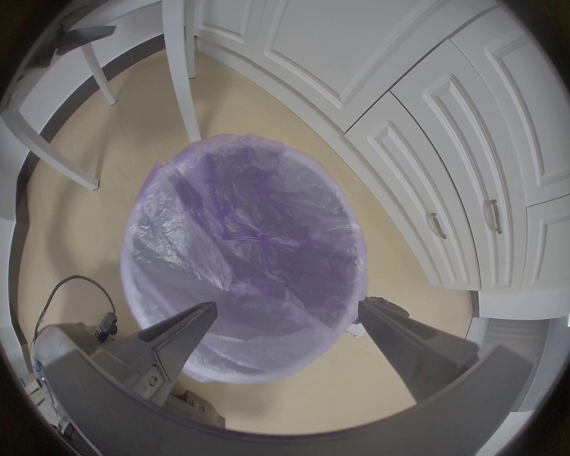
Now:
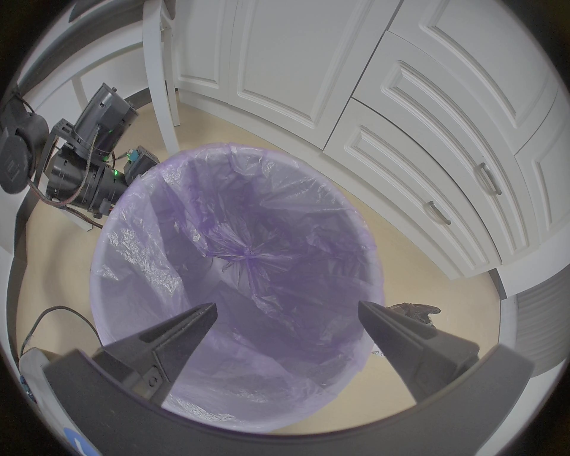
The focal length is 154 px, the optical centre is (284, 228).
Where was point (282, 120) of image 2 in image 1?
[309, 92]
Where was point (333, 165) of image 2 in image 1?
[351, 150]
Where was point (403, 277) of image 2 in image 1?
[388, 271]
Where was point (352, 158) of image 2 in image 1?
[372, 150]
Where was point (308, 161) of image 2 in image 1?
[327, 139]
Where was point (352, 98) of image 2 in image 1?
[389, 92]
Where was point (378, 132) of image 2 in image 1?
[405, 133]
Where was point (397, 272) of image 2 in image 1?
[383, 266]
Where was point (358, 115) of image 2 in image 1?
[390, 111]
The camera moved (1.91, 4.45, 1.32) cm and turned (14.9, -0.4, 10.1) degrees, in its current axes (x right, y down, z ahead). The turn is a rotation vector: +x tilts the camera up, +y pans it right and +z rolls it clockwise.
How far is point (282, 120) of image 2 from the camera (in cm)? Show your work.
Same point in image 1: (309, 92)
Lens distortion: too large to triangulate
Depth ≈ 42.5 cm
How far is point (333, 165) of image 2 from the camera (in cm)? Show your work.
Same point in image 1: (351, 150)
Lens distortion: too large to triangulate
Depth ≈ 46.7 cm
